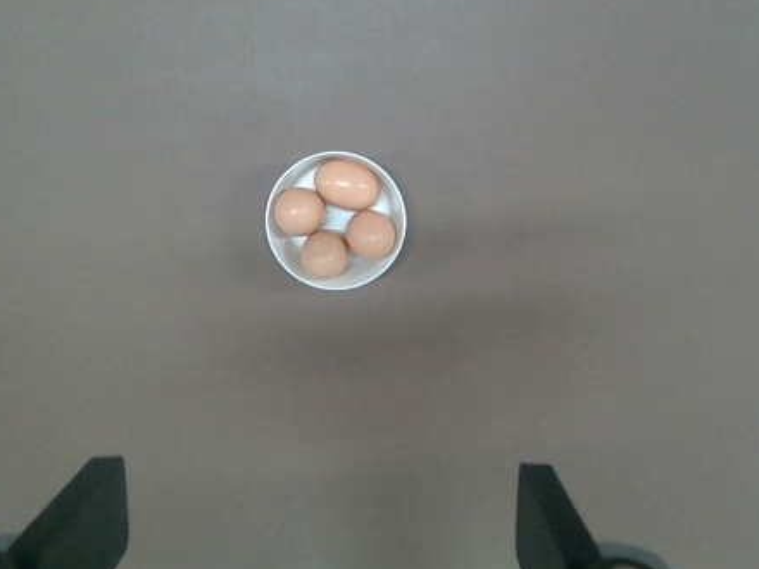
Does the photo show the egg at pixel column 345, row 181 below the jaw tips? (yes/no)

No.

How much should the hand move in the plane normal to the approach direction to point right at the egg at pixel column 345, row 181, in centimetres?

You'd move 0.7 centimetres to the left and 5.8 centimetres up.

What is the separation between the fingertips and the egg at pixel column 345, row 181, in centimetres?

It's 41.5 centimetres.

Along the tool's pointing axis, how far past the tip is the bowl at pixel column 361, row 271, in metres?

The bowl at pixel column 361, row 271 is 0.419 metres ahead.

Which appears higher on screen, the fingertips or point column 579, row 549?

In the photo, the fingertips appear higher than point column 579, row 549.

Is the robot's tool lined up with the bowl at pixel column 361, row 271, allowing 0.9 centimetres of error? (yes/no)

No.

